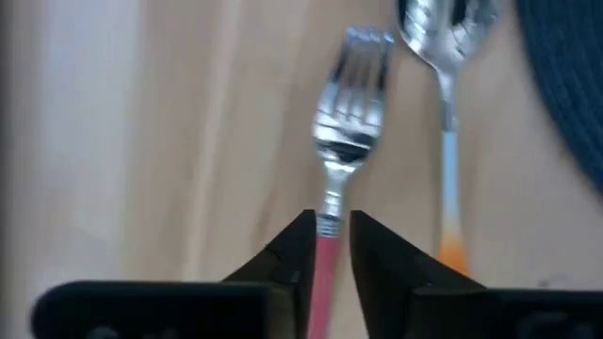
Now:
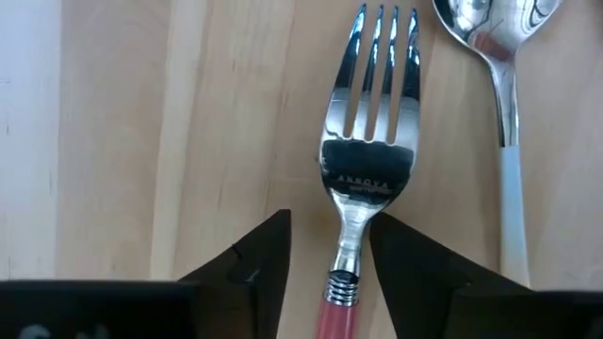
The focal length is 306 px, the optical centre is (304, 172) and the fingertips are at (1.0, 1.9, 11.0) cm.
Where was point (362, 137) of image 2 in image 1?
[344, 117]
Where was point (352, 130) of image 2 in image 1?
[336, 113]
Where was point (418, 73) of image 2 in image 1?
[385, 73]
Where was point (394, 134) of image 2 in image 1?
[367, 119]
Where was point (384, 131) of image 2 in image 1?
[360, 117]
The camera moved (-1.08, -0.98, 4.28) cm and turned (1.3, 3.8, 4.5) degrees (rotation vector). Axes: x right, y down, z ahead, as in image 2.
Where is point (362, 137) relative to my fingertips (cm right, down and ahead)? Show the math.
Same point in image 1: (344, 117)
Lens distortion: small
Corrected for the turn = (344, 117) rotated by (-1.3, -3.8, -4.5) degrees = (319, 122)
Parallax in x = 319 - 362 = -43 px
Pixels from centre = 319 - 304 = 15 px
Depth = (focal length * move right - pixels from centre * move ahead) / parallax = (306 * (-1.08) - 15 * 4.28) / (-43) = (-330.48 - 64.2) / (-43) = -394.68 / (-43) = 9.2 cm
Right of the camera = (x - centre x) * depth / focal length = (362 - 304) * 9.2 / 306 = 1.7 cm
Down from the camera = (y - centre y) * depth / focal length = (137 - 172) * 9.2 / 306 = -1.1 cm
Offset = (right, down, depth) - fingertips = (1.7, -1.1, 9.2) - (1.0, 1.9, 11.0) = (0.7, -3.0, -1.8) cm
Is that point where the fingertips would close? no
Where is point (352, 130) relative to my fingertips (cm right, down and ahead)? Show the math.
Same point in image 1: (336, 113)
Lens distortion: small
Corrected for the turn = (336, 113) rotated by (-1.3, -3.8, -4.5) degrees = (311, 119)
Parallax in x = 311 - 352 = -41 px
Pixels from centre = 311 - 304 = 7 px
Depth = (focal length * move right - pixels from centre * move ahead) / parallax = (306 * (-1.08) - 7 * 4.28) / (-41) = (-330.48 - 29.96) / (-41) = -360.44 / (-41) = 8.8 cm
Right of the camera = (x - centre x) * depth / focal length = (352 - 304) * 8.8 / 306 = 1.4 cm
Down from the camera = (y - centre y) * depth / focal length = (130 - 172) * 8.8 / 306 = -1.2 cm
Offset = (right, down, depth) - fingertips = (1.4, -1.2, 8.8) - (1.0, 1.9, 11.0) = (0.4, -3.1, -2.2) cm
Is that point where the fingertips would close? no
